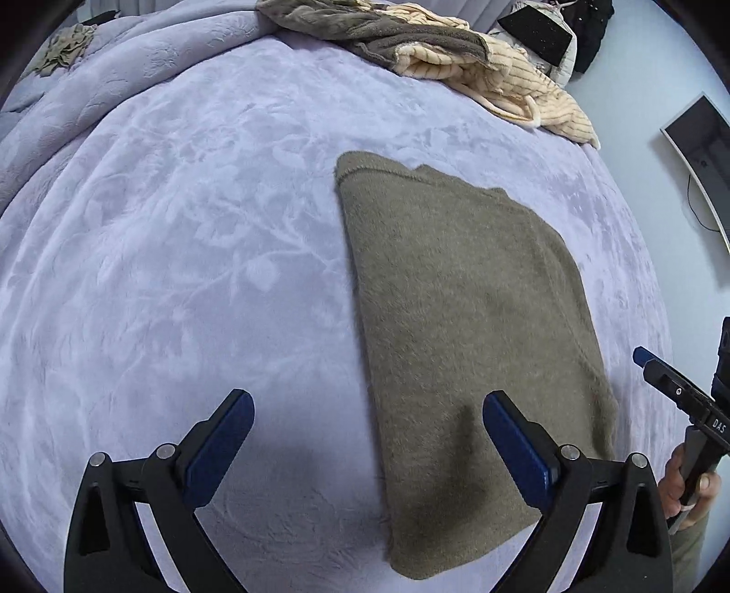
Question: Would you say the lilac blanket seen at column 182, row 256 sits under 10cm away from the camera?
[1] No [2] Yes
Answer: 1

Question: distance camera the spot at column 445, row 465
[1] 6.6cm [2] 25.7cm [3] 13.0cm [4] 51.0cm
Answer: 3

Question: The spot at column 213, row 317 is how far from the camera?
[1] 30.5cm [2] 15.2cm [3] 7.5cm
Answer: 2

